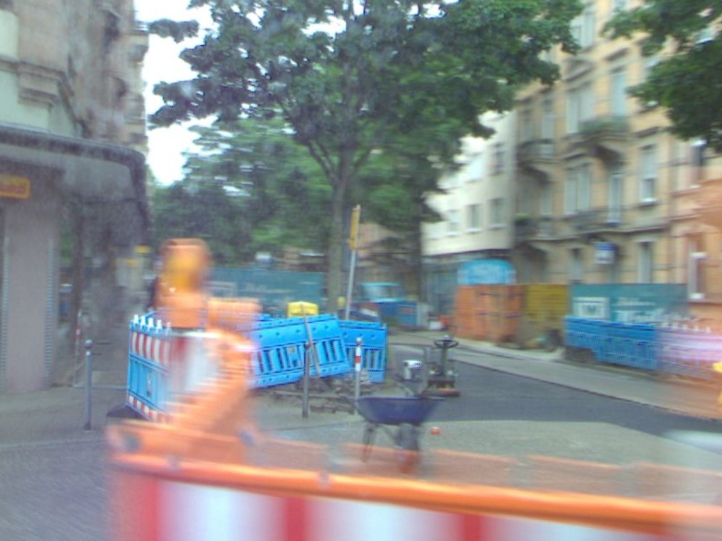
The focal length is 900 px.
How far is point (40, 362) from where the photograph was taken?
461 inches

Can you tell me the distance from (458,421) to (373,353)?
4007 millimetres

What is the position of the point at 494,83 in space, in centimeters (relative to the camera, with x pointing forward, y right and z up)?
(1979, 270, 379)

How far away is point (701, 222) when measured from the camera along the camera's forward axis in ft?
109

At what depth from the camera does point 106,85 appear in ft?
77.1

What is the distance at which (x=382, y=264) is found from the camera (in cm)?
7526

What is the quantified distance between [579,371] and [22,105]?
15.6m

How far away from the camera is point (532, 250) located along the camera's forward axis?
4598 cm

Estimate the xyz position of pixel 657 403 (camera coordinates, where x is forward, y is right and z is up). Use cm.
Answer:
(1558, 462, -203)

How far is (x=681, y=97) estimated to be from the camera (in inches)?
803

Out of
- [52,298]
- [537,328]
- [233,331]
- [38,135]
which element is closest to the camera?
[233,331]

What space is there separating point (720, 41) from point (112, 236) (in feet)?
58.2

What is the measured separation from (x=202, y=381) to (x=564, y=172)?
41135 mm

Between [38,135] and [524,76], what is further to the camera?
[524,76]

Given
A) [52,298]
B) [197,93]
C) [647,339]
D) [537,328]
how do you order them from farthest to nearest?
1. [537,328]
2. [647,339]
3. [197,93]
4. [52,298]

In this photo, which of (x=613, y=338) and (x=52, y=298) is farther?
(x=613, y=338)

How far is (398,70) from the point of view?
2017 cm

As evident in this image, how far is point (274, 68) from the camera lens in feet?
52.4

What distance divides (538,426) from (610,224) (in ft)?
93.2

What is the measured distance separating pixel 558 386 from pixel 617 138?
21612mm

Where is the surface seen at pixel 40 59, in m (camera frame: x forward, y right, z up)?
(11.60, -4.30, 2.74)

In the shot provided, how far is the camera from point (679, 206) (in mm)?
34466

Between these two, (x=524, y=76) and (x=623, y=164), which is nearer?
(x=524, y=76)
